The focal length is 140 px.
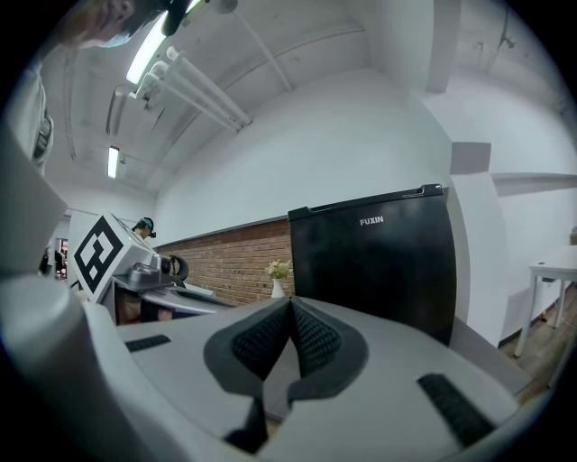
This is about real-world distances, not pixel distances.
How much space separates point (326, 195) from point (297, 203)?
0.791ft

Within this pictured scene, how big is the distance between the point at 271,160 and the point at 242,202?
1.691 feet

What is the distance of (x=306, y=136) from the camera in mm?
1114

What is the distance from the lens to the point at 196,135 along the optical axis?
71.25 inches

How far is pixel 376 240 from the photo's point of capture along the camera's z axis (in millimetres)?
275

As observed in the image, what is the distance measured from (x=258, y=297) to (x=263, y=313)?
1.371 metres

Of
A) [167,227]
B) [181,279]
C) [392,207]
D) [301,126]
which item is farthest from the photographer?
[167,227]

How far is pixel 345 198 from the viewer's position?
906 mm

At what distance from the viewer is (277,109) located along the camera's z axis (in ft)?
4.416

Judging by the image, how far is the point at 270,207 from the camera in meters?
1.180

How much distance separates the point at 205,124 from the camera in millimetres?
1642

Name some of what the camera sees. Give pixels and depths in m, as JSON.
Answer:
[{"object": "fridge", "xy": [380, 263], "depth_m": 0.266}]

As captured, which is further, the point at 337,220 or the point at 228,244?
the point at 228,244

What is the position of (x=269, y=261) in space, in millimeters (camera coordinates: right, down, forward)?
(-210, 292, 1259)

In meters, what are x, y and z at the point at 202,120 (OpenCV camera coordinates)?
(-1.397, -1.726, 1.568)

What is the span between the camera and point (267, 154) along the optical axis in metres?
1.285

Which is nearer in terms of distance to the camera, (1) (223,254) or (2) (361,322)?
(2) (361,322)

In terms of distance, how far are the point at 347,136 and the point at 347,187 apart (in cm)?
46.7
